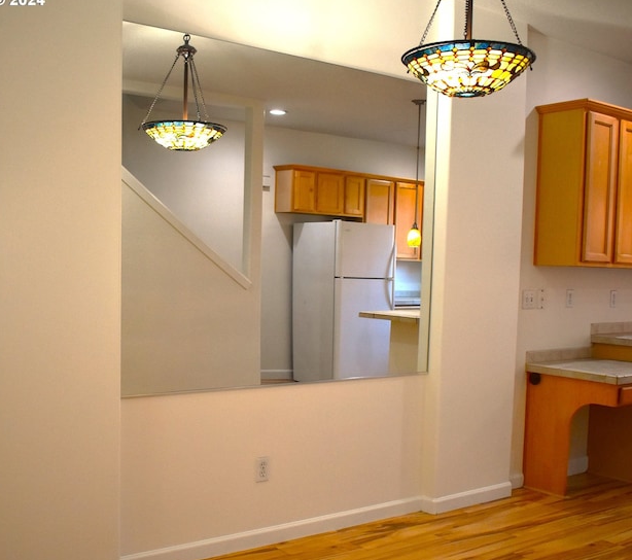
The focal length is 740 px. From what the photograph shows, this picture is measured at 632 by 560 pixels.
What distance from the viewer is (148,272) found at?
3.01 metres

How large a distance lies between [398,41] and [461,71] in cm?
140

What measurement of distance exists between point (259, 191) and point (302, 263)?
401mm

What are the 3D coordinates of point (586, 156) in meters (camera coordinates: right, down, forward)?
(1.54, -0.70, 4.21)

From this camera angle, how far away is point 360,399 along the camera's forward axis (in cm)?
367

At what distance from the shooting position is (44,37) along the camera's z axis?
105 inches

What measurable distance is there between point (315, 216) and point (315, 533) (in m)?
1.51

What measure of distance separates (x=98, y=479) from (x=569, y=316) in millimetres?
3065

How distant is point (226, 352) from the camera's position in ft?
10.6

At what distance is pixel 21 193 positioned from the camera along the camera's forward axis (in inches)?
104

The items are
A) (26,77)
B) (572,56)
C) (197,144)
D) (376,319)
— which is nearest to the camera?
(26,77)

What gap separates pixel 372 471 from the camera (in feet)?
12.2

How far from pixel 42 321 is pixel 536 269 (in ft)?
9.47

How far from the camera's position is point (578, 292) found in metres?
4.67

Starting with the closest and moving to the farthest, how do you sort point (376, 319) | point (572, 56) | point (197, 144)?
point (197, 144) → point (376, 319) → point (572, 56)

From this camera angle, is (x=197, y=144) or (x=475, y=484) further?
(x=475, y=484)

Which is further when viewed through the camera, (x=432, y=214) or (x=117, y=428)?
(x=432, y=214)

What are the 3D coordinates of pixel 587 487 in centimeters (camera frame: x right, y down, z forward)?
(164, 126, 447)

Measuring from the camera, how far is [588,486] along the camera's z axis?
449 cm

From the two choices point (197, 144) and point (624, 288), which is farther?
point (624, 288)

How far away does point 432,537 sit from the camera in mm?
3548

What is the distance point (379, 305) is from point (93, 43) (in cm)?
184

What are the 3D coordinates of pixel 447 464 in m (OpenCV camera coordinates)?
(0.70, 0.98, 3.92)
